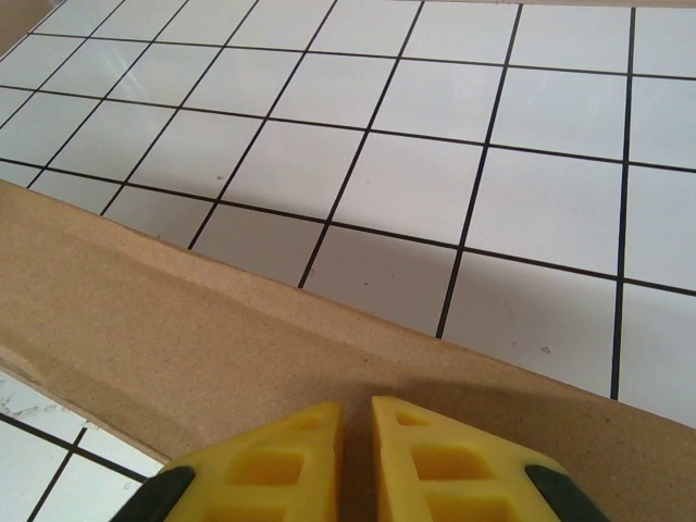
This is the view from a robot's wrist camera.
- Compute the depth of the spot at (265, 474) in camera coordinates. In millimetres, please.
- The spot at (265, 474) sits about 72 mm away.
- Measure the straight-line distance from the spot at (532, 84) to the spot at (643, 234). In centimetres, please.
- approx 16.5 cm
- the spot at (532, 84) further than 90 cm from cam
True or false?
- False
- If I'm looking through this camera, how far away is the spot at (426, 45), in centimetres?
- The depth is 41.7 cm.
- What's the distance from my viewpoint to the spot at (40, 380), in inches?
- 4.4 in.
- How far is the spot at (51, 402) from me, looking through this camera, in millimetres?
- That's 284 mm.
